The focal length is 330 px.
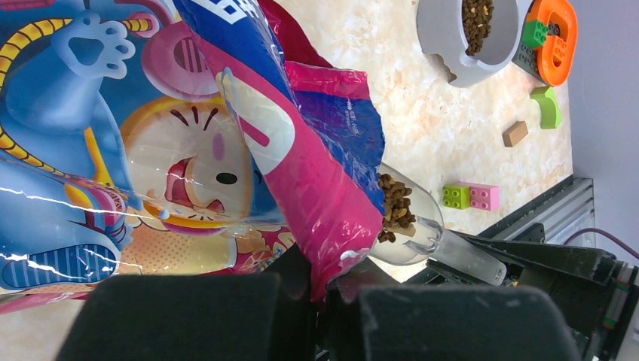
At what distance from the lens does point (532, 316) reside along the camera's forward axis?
0.035 meters

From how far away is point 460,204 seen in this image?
0.466 meters

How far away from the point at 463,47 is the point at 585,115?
0.469m

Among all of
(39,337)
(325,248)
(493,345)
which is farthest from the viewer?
(39,337)

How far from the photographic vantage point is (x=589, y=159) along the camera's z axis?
2.317 ft

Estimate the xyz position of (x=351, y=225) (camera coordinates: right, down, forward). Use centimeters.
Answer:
(0.7, 1.2, 9.0)

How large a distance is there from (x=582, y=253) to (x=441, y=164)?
27.7 centimetres

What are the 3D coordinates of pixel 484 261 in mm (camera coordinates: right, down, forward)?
(135, 68, 273)

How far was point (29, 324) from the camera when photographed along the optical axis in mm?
263

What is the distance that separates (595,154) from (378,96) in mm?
589

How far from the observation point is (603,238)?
73.8cm

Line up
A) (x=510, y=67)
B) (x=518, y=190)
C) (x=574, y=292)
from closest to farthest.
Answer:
(x=574, y=292)
(x=510, y=67)
(x=518, y=190)

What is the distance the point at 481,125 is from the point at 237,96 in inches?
20.21

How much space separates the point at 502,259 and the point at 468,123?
0.926 feet

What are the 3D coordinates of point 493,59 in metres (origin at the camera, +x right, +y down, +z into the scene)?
(0.240, -0.172, 0.459)

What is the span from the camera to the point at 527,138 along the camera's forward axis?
1.912ft

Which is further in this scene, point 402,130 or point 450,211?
point 450,211

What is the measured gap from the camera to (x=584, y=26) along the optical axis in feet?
2.077

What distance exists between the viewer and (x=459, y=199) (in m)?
0.466

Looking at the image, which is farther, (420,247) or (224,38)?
(420,247)

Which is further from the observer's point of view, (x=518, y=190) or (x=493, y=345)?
(x=518, y=190)

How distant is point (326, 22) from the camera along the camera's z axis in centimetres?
36.6

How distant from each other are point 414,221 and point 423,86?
0.266 metres
